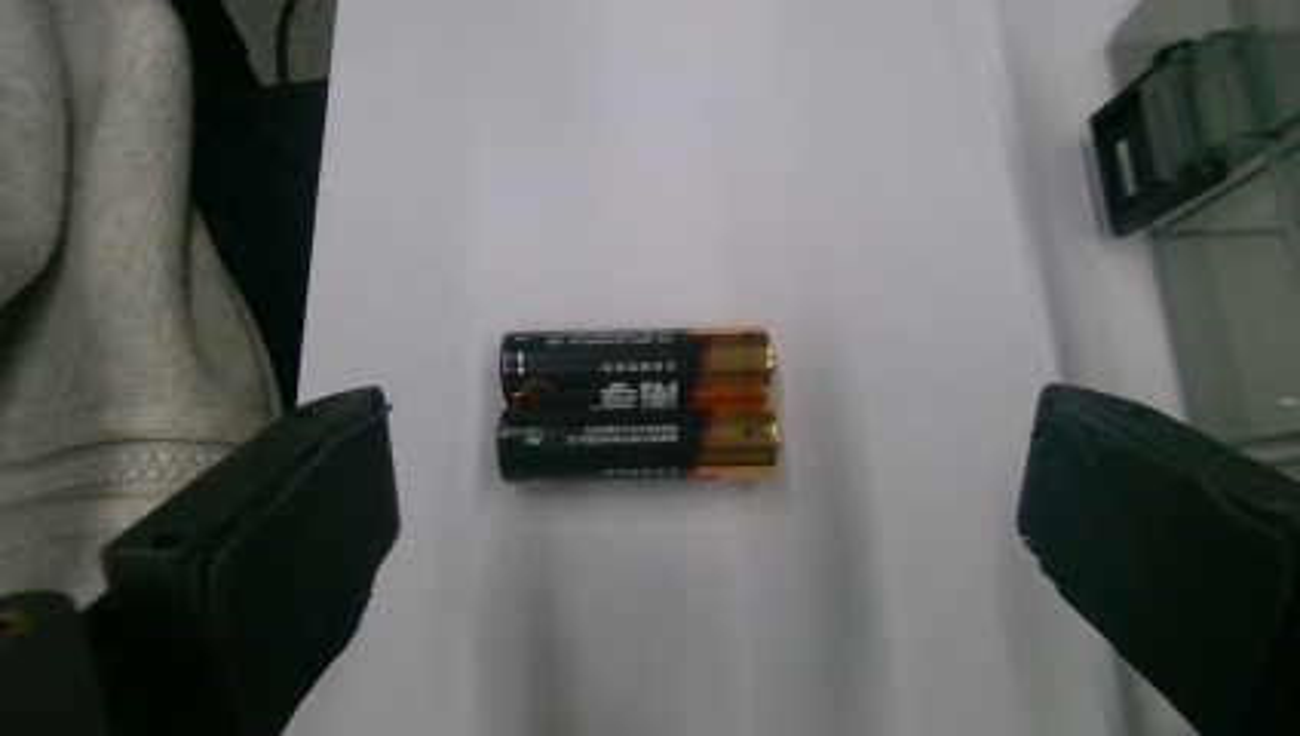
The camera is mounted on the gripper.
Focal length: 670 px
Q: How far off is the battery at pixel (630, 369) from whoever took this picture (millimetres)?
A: 120 mm
